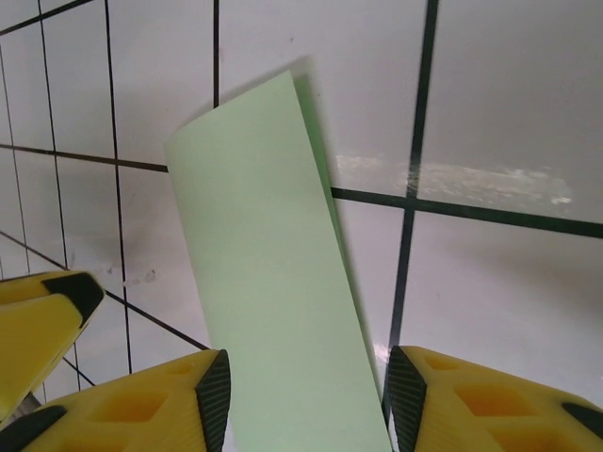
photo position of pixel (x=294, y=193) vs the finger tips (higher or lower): higher
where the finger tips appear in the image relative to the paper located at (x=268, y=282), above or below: below
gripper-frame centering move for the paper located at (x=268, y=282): 1.7 centimeters left, 2.7 centimeters down
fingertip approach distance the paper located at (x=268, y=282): 7.6 centimeters
